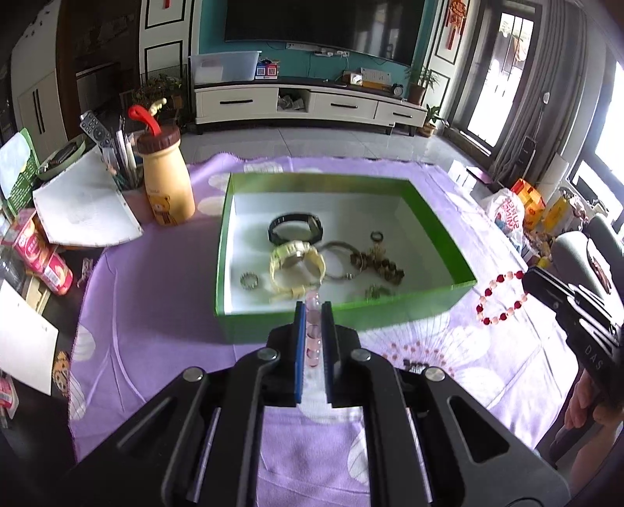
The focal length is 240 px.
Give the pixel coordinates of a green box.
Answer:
(273,324)

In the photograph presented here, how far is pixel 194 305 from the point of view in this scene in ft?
0.80

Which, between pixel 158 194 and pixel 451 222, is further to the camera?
pixel 451 222

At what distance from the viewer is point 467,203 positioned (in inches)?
19.51

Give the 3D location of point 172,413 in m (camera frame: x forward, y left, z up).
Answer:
(0.050, 0.042, -0.050)

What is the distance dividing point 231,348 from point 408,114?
2.33m

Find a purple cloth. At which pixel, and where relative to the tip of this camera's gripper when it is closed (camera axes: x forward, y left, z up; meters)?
[163, 343], offset (0.075, 0.158, -0.068)

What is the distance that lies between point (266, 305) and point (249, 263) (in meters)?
0.06

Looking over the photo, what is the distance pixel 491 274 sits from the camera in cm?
34.4

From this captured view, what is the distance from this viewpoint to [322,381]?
0.692ft

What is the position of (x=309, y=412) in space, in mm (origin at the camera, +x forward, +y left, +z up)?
(187, 3, -156)

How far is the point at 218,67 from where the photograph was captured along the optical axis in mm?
1201

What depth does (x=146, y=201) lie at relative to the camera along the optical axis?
0.946 ft

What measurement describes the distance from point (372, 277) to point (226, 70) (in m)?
1.70

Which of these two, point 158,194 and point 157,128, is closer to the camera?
point 157,128

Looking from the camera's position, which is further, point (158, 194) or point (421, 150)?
point (421, 150)

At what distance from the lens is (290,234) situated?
0.34m

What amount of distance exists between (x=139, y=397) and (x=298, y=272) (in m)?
0.24

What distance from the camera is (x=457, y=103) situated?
2.08 m

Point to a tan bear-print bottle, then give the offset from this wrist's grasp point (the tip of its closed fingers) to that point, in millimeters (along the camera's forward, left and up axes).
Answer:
(165, 181), offset (139, 195, 123)
